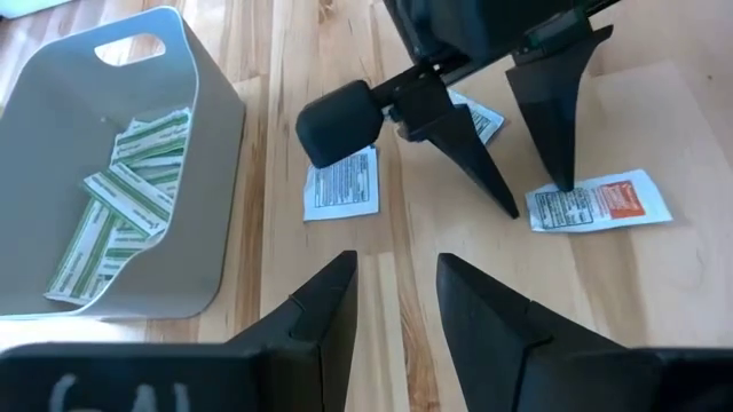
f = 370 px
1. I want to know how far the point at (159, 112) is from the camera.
31.7 cm, roughly.
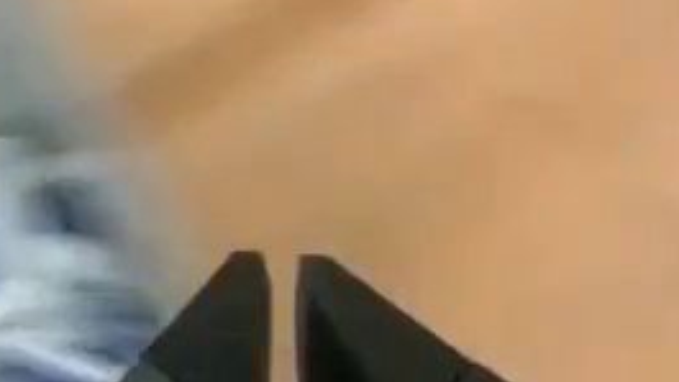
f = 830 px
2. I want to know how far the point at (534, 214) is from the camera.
23.9 cm, roughly.
